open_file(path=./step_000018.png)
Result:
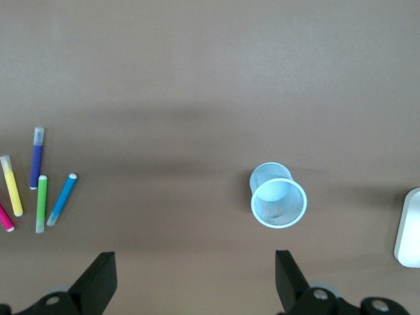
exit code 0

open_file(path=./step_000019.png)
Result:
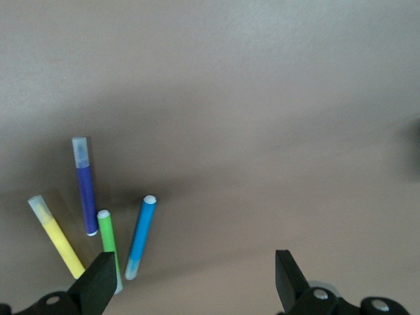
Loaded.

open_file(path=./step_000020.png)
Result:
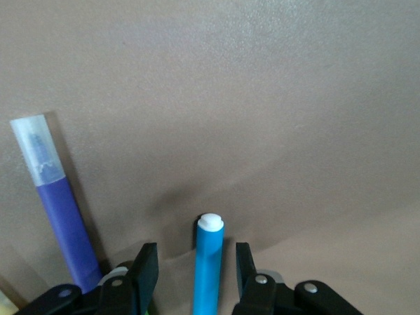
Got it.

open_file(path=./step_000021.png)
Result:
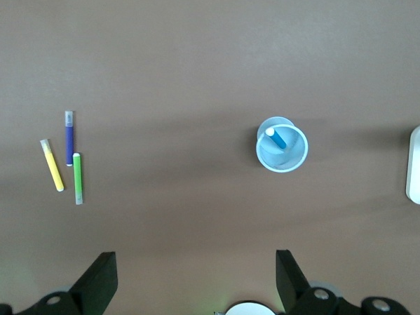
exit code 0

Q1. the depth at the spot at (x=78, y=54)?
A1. About 582 mm.

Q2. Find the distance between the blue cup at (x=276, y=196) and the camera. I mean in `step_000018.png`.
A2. About 531 mm.

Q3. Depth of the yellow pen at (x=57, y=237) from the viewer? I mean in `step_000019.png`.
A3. About 353 mm.

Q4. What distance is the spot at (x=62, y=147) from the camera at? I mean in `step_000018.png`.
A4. About 545 mm.

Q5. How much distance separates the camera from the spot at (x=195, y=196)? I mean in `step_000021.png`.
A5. About 635 mm.

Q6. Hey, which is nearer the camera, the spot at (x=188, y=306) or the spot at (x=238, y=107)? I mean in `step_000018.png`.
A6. The spot at (x=238, y=107).

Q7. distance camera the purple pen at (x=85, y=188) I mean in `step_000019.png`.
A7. About 332 mm.

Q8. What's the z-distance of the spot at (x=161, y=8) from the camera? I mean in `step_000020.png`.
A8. About 138 mm.

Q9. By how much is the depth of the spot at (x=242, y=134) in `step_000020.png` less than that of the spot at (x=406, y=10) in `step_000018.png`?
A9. 284 mm.

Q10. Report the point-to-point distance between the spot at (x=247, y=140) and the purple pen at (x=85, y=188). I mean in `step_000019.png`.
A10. About 207 mm.

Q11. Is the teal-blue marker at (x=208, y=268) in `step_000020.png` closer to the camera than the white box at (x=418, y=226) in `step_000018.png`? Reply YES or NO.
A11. YES.

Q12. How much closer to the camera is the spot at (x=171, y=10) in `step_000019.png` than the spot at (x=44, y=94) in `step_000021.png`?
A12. 334 mm.

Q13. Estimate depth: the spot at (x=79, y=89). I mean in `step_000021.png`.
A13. About 602 mm.

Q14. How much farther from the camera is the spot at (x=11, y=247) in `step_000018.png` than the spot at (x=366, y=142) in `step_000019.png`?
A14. 275 mm.

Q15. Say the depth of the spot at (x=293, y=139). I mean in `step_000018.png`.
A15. About 508 mm.

